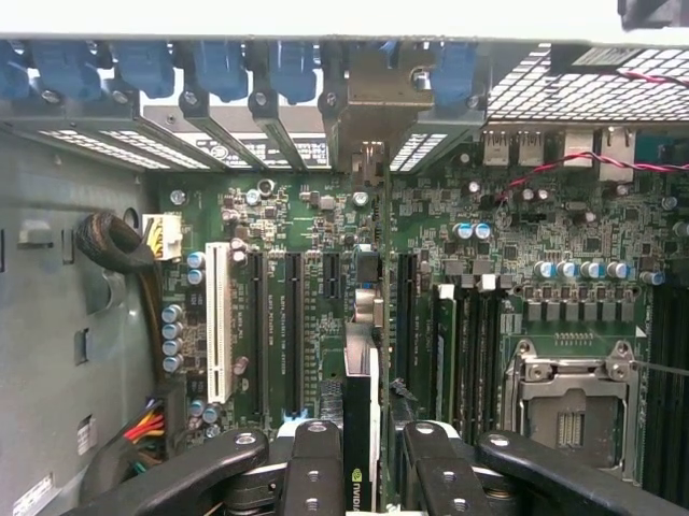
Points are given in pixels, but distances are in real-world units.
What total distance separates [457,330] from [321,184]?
10.9 cm

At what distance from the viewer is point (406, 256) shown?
0.23 m

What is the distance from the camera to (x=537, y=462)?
0.293 feet

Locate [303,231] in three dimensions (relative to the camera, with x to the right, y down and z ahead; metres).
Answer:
(-0.022, -0.017, 0.234)

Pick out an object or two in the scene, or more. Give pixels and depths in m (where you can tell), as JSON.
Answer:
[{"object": "graphics card", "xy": [360, 414], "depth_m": 0.124}, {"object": "clips", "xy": [221, 67], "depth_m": 0.107}, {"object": "gpu", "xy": [360, 473]}, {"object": "motherboard", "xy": [323, 231], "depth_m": 0.234}]

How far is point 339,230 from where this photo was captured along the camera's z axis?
234mm

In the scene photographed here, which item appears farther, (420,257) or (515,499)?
(420,257)

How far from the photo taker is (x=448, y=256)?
0.23 metres

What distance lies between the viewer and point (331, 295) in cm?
23.1

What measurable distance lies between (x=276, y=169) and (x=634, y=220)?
7.85 inches

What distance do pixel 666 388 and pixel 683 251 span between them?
0.08m

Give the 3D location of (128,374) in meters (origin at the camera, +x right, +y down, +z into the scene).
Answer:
(-0.110, 0.057, 0.215)

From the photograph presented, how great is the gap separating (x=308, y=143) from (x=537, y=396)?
184mm

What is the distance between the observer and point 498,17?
8.1cm

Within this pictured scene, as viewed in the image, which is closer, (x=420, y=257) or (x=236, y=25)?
(x=236, y=25)

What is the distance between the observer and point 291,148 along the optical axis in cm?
17.4

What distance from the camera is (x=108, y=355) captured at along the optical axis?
197mm

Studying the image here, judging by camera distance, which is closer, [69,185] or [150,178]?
[69,185]
